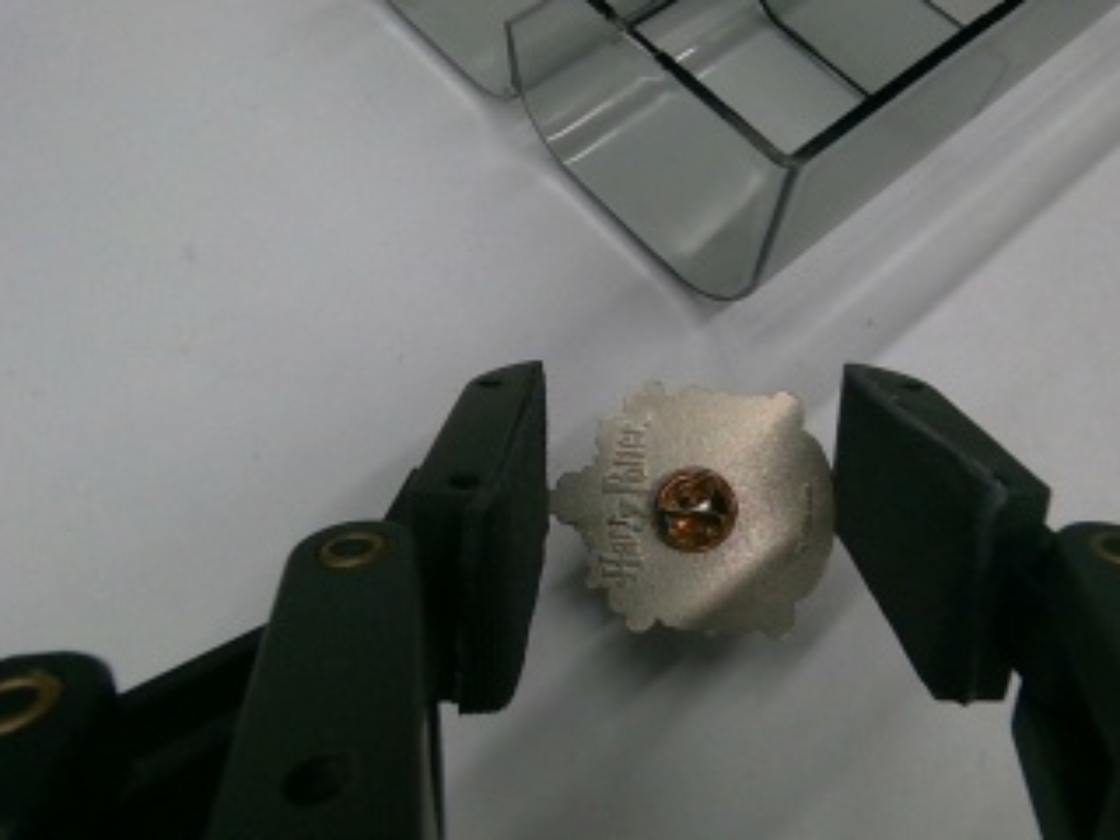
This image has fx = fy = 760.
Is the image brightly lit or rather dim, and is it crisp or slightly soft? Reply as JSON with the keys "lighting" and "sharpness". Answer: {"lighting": "rather dim", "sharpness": "slightly soft"}
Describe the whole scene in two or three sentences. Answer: Two black gripper fingers reach in from the bottom of the view, one on each side of a metal pin with raised lettering and a copper-coloured clasp on its back. Beyond them, part of a transparent plastic container with dark edges is visible at the top. Everything rests on a plain whitish surface.
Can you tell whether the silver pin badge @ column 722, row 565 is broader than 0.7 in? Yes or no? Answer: yes
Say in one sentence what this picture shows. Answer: A black two-fingered gripper is positioned around a silver-coloured metal pin lying face down on a white surface, with a clear plastic tray nearby.
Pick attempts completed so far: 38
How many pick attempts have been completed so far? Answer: 38 pick attempts have been completed so far.
